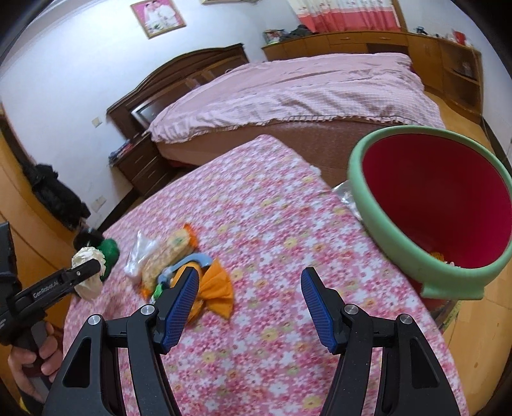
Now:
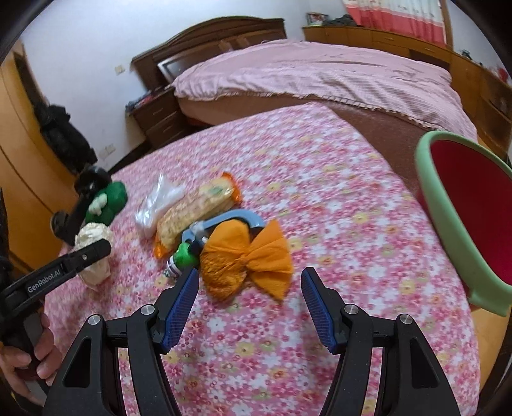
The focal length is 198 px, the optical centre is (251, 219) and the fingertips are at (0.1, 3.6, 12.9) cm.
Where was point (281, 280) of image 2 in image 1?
[225, 303]
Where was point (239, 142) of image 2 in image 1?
[199, 190]
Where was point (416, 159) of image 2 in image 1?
[349, 168]
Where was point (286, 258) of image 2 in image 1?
[226, 286]
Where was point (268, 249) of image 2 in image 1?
[213, 282]
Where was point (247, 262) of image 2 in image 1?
[200, 293]
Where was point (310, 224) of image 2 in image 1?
[249, 256]
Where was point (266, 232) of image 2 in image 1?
[211, 269]
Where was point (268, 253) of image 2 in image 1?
[213, 285]
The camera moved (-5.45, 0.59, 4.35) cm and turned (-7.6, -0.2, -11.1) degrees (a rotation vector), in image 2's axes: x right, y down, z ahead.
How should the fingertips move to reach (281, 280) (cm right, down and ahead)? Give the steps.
In image 1: (225, 303)
Lens distortion: small
Without the rotation = (225, 303) rotated by (7.6, 0.2, 11.1) degrees = (214, 268)
Disparity in x = 214 - 281 = -67 px
Pixels from centre = 214 - 251 = -37 px
Depth = (focal length * move right - pixels from centre * move ahead) / disparity = (198 * (-5.45) - (-37) * 4.35) / (-67) = (-1079.1 - (-160.95)) / (-67) = -918.15 / (-67) = 13.7 cm
Right of the camera: about 2.1 cm
Down from the camera: about 4.4 cm
From the fingertips = (right, down, depth) - fingertips = (2.1, 4.4, 13.7) - (0.1, 3.6, 12.9) = (2.0, 0.8, 0.8) cm
If I closed now, would that point be between the fingertips? maybe
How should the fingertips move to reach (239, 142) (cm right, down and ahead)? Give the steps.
In image 1: (199, 190)
Lens distortion: small
Without the rotation = (199, 190) rotated by (7.6, 0.2, 11.1) degrees = (207, 153)
Disparity in x = 207 - 239 = -32 px
Pixels from centre = 207 - 251 = -44 px
Depth = (focal length * move right - pixels from centre * move ahead) / disparity = (198 * (-5.45) - (-44) * 4.35) / (-32) = (-1079.1 - (-191.4)) / (-32) = -887.7 / (-32) = 27.7 cm
Right of the camera: about -1.8 cm
Down from the camera: about -11.4 cm
From the fingertips = (right, down, depth) - fingertips = (-1.8, -11.4, 27.7) - (0.1, 3.6, 12.9) = (-1.9, -15.0, 14.8) cm
If I closed now, would that point be between the fingertips? no
